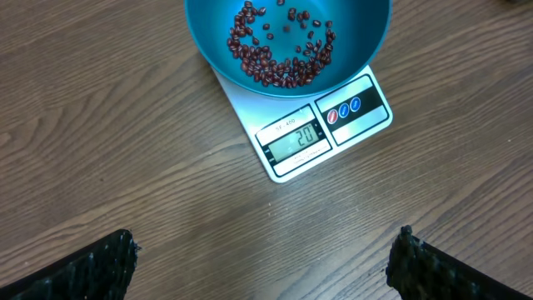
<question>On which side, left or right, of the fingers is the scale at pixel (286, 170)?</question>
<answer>right</answer>
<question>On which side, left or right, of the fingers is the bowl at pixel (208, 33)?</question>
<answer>left</answer>
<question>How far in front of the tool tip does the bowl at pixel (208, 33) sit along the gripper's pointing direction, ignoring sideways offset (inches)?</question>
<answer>7.9 in</answer>
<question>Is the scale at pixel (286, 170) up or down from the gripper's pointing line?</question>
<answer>down</answer>
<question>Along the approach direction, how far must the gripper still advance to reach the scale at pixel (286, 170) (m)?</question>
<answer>0.180 m</answer>
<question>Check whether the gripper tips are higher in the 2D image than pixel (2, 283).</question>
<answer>yes</answer>
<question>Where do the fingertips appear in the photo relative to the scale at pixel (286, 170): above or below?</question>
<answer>below</answer>
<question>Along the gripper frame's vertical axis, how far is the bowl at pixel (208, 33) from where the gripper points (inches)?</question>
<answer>up by 2.3 in</answer>
